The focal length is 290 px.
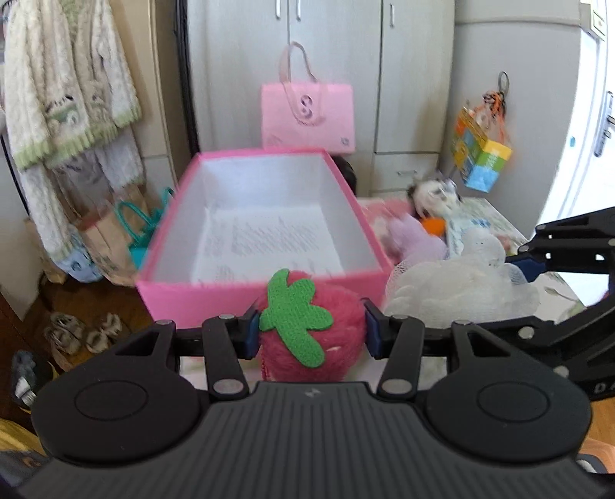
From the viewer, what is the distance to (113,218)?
2.826 ft

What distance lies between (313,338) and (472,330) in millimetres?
62

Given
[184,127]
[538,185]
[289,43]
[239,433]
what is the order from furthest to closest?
[184,127]
[289,43]
[538,185]
[239,433]

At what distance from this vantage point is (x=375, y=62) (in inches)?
36.22

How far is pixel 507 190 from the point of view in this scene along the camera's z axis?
78.8 centimetres

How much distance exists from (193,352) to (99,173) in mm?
1327

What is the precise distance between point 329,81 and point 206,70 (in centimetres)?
44.3

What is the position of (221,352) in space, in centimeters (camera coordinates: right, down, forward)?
(-2.6, 3.4, 7.6)

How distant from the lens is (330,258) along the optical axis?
38.3cm

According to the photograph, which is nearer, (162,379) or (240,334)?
(162,379)

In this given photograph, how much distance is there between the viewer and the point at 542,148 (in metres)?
0.60

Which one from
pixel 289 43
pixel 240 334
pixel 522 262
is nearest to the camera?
pixel 240 334

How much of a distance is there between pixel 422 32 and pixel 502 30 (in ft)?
1.10

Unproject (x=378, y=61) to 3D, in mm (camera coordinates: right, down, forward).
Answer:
(258, -663, 919)

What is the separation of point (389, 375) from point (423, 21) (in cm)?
123.9

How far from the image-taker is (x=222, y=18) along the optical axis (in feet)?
2.39

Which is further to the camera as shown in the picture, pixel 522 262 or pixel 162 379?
pixel 522 262

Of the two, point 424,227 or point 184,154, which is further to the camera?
point 184,154

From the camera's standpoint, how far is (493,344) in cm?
7.4

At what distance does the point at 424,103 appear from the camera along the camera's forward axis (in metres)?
1.05

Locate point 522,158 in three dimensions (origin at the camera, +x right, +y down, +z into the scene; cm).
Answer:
(66.9, -24.7, 70.0)

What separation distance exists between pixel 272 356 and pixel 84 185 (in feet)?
4.69

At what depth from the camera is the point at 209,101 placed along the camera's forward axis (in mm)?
899
